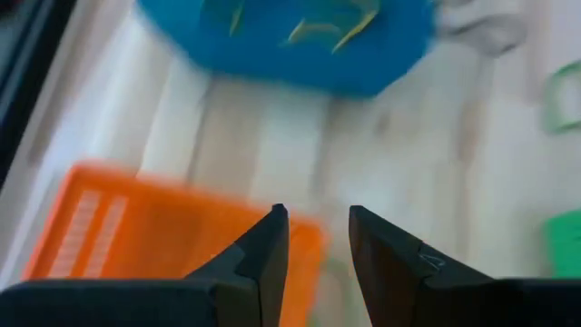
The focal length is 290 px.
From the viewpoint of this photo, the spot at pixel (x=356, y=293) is 210 mm away.
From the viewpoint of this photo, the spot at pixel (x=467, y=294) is 45 mm away.
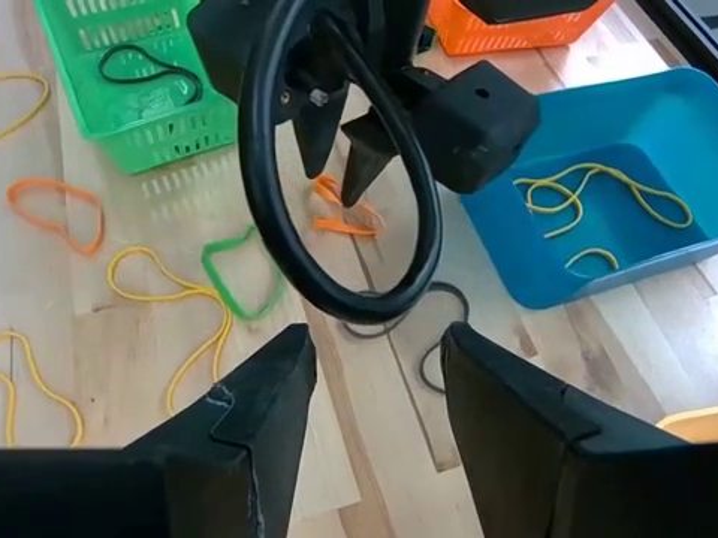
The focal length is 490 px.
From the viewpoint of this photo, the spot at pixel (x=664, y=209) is 368 mm away.
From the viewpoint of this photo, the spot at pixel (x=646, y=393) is 303 mm away.
